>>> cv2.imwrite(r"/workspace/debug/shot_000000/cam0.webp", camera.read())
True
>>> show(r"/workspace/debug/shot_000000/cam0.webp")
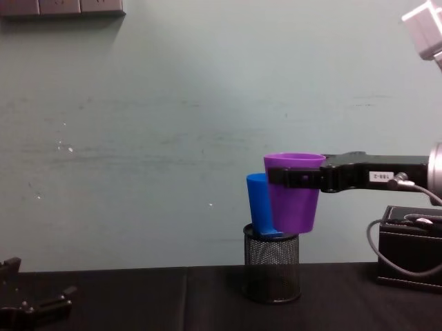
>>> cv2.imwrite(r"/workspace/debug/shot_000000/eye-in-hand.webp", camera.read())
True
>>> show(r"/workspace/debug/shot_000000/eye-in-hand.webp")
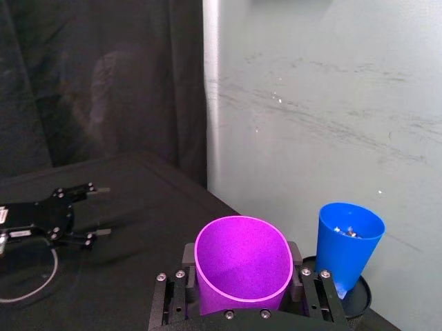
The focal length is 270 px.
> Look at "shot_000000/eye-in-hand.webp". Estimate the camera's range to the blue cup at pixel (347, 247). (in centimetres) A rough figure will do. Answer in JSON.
{"estimate_cm": 26}
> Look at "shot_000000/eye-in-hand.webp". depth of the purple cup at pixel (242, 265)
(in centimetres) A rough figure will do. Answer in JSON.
{"estimate_cm": 17}
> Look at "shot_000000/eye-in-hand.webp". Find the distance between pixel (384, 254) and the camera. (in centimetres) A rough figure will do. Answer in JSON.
{"estimate_cm": 62}
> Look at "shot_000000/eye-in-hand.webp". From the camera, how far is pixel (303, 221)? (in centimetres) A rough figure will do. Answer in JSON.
{"estimate_cm": 80}
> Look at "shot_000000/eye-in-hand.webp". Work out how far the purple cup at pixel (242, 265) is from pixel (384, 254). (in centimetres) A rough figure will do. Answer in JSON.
{"estimate_cm": 59}
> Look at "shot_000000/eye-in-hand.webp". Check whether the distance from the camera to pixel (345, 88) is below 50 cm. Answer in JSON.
{"estimate": false}
